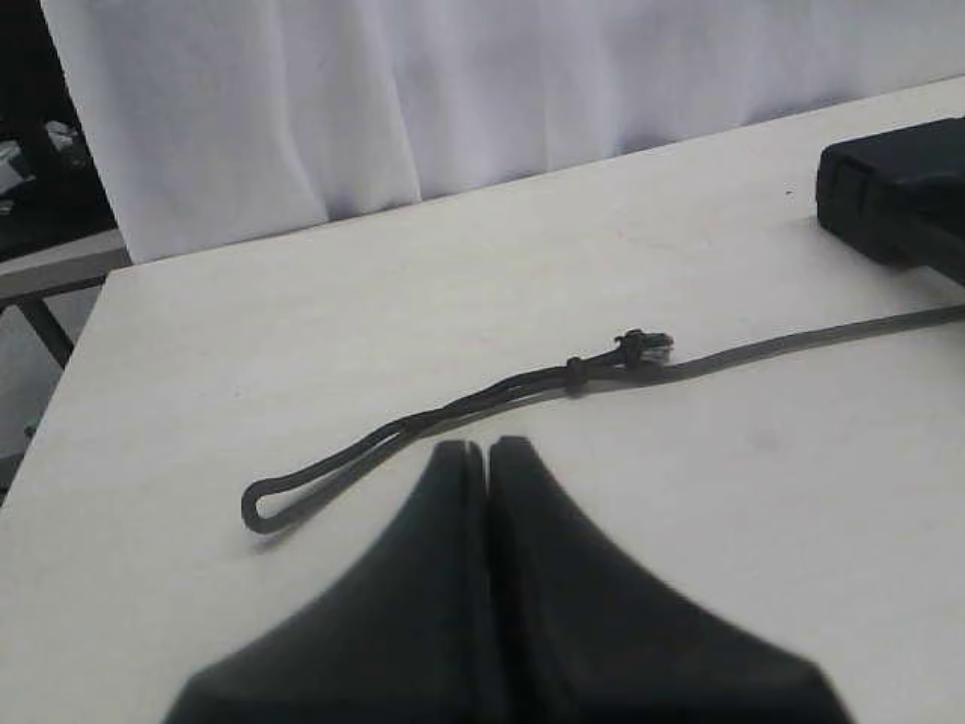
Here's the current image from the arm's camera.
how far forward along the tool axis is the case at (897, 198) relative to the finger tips 0.342 m.
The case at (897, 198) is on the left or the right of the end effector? Right.
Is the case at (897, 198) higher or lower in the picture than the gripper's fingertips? Higher.
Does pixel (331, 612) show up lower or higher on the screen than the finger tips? Lower.
